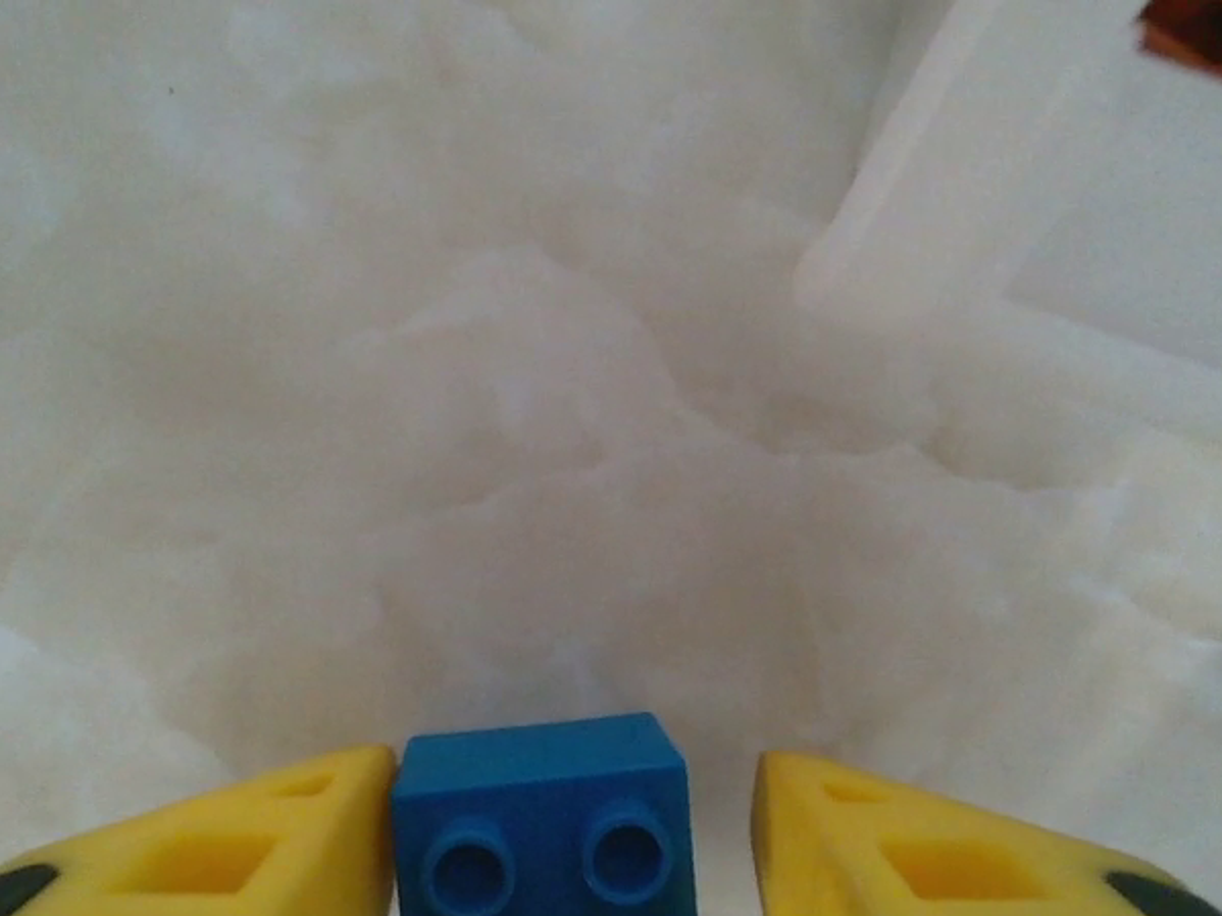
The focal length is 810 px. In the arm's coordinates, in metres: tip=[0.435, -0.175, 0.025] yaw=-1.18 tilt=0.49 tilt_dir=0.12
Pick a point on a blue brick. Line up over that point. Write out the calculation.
Blue brick: pixel (545, 835)
Going straight down, the gripper lands at: (576, 789)
Gap right in the image ≈ -0.006 m
Gap up in the image ≈ -0.001 m
Image right, in the arm's axes = (cos(yaw), sin(yaw)) = (cos(-1.18), sin(-1.18)) = (0.381, -0.925)
Image up, in the arm's axes = (-sin(yaw), cos(yaw)) = (0.925, 0.381)
Move = gap right · image right + gap up · image up = -0.006 · (0.381, -0.925) + (-0.001) · (0.925, 0.381) = (-0.003, 0.005) m
Target = tip + move = (0.435, -0.175) + (-0.003, 0.005) = (0.432, -0.170) m
Distance to move = √((-0.003)² + 0.005²) = 0.006 m
Lined up already (within 0.02 m)? 0.006 < 0.02, so yes
